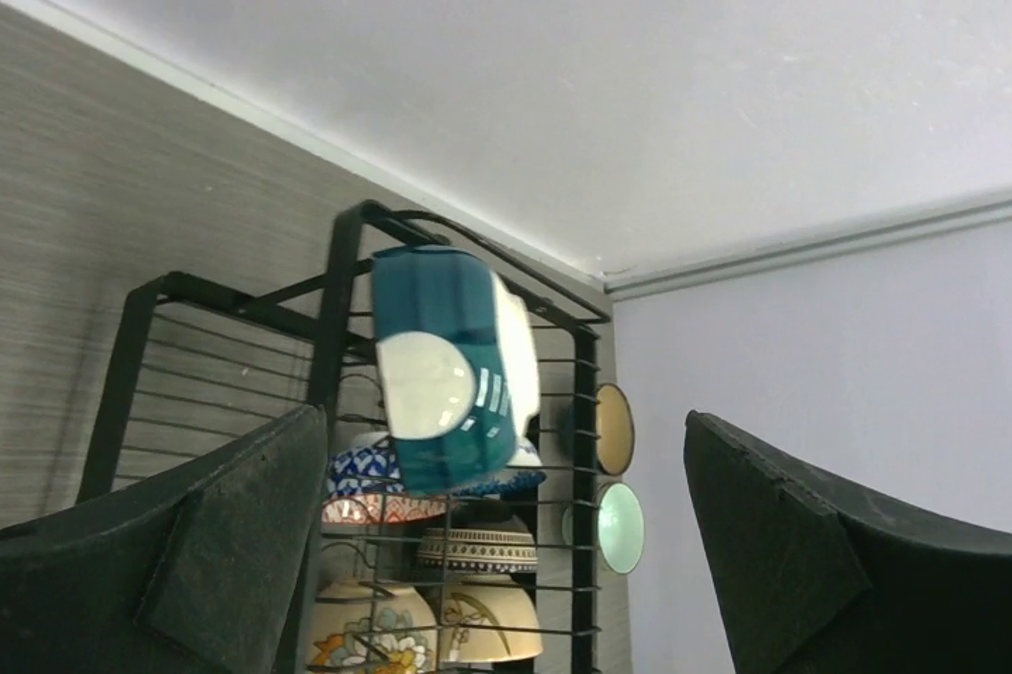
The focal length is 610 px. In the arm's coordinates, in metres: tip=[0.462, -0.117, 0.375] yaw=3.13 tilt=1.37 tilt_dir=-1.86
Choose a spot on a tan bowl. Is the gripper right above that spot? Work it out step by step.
Tan bowl: at (336, 649)
Where the gripper would land: (18, 498)
Error right in the picture ≈ 0.172 m
Error up in the picture ≈ -0.087 m
Picture right, in the arm's axes = (cos(yaw), sin(yaw)) = (cos(3.13), sin(3.13)) = (-1.000, 0.012)
Picture up, in the arm's axes = (-sin(yaw), cos(yaw)) = (-0.012, -1.000)
Move = error right × picture right + error up × picture up = 0.172 × (-1.000, 0.012) + (-0.087) × (-0.012, -1.000) = (-0.171, 0.089) m
New position = tip + move = (0.462, -0.117) + (-0.171, 0.089) = (0.291, -0.028) m
Length of the move = √((-0.171)² + 0.089²) = 0.193 m
Lined up (within 0.02 m)? 0.193 ≥ 0.02, so no
